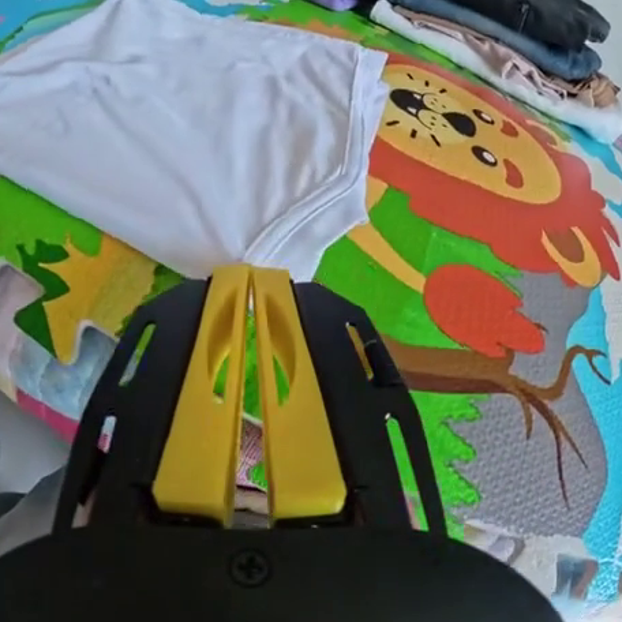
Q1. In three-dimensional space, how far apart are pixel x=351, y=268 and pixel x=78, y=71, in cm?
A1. The Euclidean distance from pixel x=351, y=268 to pixel x=78, y=71 measures 32.1 centimeters.

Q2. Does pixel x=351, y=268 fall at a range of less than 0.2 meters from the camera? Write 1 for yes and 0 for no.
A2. 0

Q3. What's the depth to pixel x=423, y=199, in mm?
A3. The distance from the camera to pixel x=423, y=199 is 310 millimeters.

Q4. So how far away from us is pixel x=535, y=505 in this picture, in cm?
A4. From the viewpoint of this photo, pixel x=535, y=505 is 20.8 centimeters away.

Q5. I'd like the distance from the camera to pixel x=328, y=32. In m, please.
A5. From the viewpoint of this photo, pixel x=328, y=32 is 0.467 meters away.

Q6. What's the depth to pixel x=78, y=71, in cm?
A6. The camera is separated from pixel x=78, y=71 by 27.7 centimeters.

